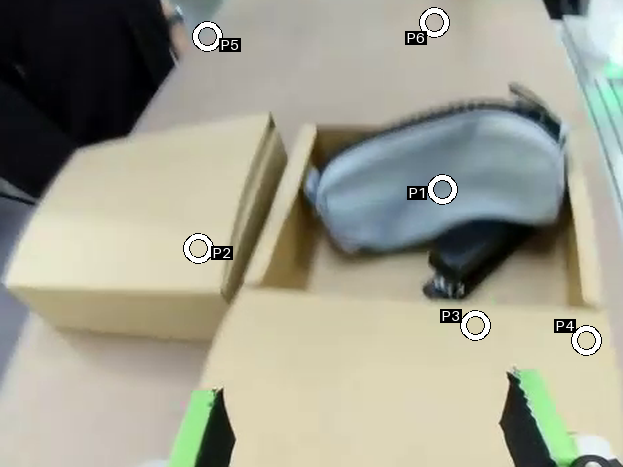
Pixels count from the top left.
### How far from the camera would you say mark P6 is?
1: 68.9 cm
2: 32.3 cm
1

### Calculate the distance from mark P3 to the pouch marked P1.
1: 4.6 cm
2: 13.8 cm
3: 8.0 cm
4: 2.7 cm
2

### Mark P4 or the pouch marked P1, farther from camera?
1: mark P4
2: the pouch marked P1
2

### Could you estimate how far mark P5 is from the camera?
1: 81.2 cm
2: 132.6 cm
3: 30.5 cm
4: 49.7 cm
1

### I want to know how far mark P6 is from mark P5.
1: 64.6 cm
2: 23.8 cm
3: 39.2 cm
3

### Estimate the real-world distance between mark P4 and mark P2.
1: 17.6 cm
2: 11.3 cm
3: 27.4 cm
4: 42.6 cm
3

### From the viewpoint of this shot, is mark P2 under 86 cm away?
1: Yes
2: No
1

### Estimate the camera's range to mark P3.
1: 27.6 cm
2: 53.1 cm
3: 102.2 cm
1

